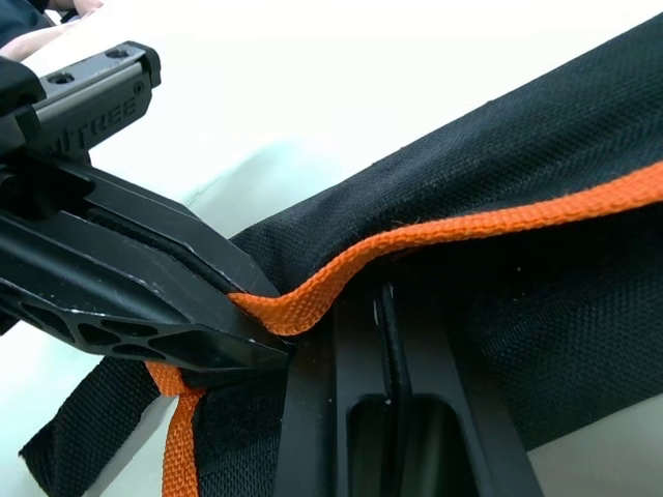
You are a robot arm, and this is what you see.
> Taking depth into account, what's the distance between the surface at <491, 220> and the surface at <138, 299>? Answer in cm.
6.5
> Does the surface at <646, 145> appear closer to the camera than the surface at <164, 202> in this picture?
Yes.
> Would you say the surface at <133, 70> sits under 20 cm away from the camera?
Yes.
